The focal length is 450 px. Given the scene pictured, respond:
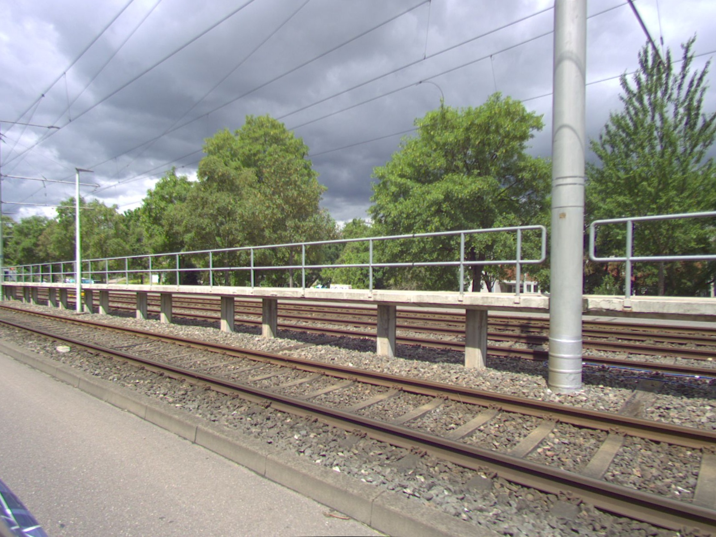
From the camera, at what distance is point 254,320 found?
547 inches

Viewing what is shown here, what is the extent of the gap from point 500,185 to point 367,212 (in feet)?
30.7

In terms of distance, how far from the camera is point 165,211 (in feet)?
112

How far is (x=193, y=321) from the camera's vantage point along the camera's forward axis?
13808 mm

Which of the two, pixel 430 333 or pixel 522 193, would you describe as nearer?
pixel 430 333

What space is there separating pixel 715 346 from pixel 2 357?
42.2ft

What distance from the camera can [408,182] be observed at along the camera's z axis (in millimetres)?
25856

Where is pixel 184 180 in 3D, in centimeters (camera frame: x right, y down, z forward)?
(-1454, -716, 3712)

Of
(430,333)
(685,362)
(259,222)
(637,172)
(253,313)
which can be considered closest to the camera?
(685,362)

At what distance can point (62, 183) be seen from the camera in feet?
95.3

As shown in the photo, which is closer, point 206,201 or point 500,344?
point 500,344

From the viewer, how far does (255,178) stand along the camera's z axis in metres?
31.8

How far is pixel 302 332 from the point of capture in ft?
35.0

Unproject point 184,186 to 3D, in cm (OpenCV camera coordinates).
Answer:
(-1403, -644, 3572)

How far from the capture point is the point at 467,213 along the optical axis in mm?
28203

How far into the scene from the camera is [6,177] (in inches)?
965

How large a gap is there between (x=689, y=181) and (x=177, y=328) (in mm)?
22459

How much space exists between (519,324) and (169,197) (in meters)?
32.0

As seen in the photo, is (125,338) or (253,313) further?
(253,313)

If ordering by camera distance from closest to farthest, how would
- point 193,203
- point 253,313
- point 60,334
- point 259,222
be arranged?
point 60,334 < point 253,313 < point 259,222 < point 193,203

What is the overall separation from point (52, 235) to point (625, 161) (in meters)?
60.5

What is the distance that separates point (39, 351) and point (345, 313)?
831 cm

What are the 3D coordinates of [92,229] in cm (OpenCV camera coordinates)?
(-3067, -442, 5093)
